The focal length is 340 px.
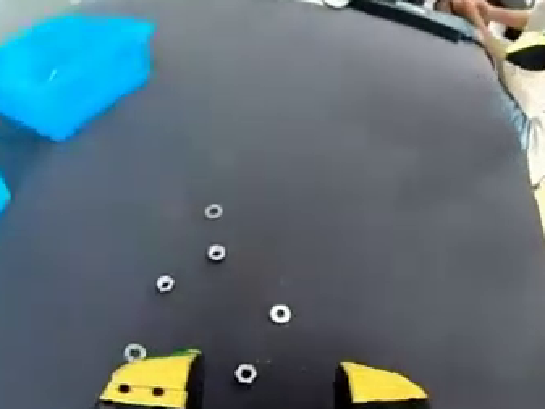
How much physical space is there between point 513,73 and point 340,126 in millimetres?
775

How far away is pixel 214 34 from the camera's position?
1.161ft

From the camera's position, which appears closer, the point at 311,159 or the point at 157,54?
the point at 311,159

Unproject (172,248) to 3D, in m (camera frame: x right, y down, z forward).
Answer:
(-0.051, 0.022, 0.168)

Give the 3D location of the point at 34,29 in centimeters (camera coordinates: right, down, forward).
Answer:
(-24.6, -18.2, 25.9)

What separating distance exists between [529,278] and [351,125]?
0.171m

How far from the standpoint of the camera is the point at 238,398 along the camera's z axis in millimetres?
123

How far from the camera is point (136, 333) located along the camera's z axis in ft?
0.448

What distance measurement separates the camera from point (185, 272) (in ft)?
0.525

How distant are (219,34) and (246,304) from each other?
1.033 ft

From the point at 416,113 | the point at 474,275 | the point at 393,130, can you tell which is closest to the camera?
the point at 474,275

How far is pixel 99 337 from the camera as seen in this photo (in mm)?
132

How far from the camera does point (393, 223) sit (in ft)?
0.630

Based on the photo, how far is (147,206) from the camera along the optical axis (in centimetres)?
18.5

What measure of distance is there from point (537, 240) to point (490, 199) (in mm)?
49

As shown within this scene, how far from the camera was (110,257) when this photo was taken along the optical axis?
0.160 m

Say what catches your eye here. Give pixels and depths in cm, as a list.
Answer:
- loose hardware (246, 374): 13.1 cm

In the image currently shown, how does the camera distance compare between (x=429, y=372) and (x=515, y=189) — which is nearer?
(x=429, y=372)
